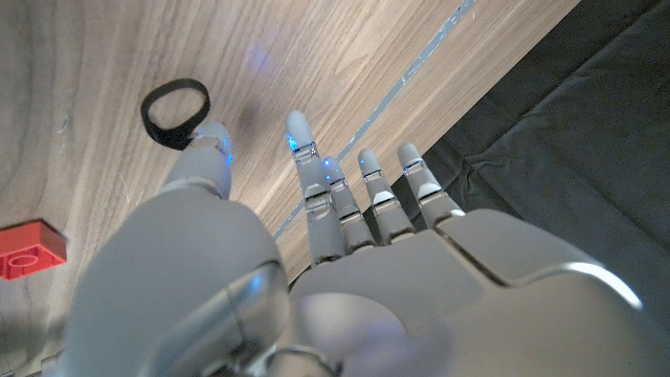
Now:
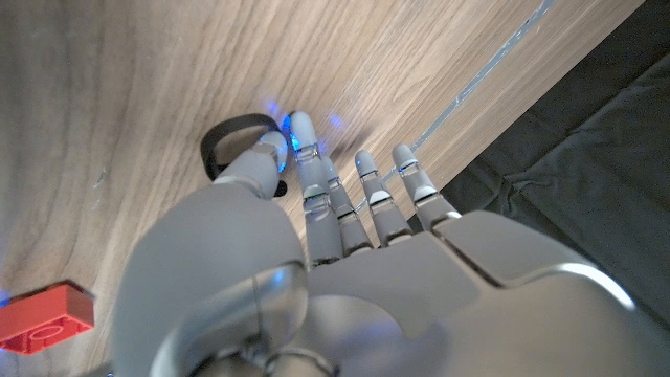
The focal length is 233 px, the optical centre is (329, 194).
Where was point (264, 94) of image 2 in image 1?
[205, 60]
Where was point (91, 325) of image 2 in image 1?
[64, 260]
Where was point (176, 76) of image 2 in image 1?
[122, 39]
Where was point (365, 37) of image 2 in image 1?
[295, 14]
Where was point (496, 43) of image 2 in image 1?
[432, 27]
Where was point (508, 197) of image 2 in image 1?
[467, 176]
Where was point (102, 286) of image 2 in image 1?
[73, 229]
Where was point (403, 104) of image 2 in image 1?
[347, 79]
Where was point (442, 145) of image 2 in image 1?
[398, 122]
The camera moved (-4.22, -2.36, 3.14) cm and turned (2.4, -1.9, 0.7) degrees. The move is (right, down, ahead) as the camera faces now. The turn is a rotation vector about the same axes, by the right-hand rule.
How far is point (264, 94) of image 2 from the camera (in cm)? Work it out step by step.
Same point in image 1: (205, 60)
Lens distortion: small, but non-square pixels can throw off triangulation
Depth by eye ≈ 13.2 cm
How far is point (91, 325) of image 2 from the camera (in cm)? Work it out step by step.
Same point in image 1: (64, 260)
Lens distortion: small, but non-square pixels can throw off triangulation
Depth by eye ≈ 15.8 cm
